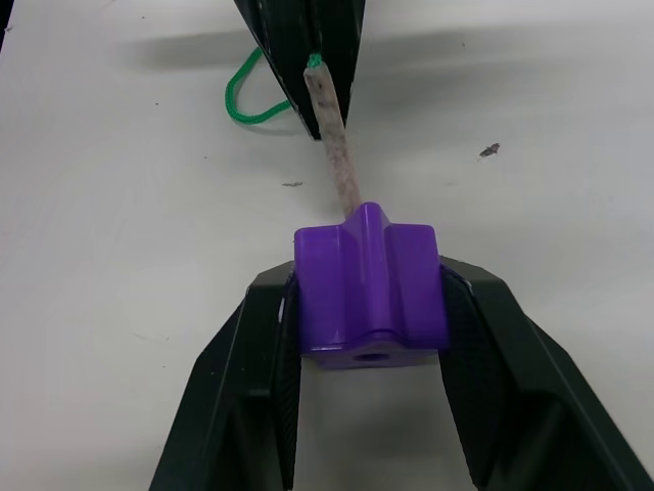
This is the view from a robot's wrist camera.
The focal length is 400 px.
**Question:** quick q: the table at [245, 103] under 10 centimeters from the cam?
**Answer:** no

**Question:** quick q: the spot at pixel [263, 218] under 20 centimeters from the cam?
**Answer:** yes

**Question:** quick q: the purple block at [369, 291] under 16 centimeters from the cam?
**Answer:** yes

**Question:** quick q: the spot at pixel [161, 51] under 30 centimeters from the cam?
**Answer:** yes

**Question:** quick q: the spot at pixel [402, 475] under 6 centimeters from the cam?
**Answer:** no

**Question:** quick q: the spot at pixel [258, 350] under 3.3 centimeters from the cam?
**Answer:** no

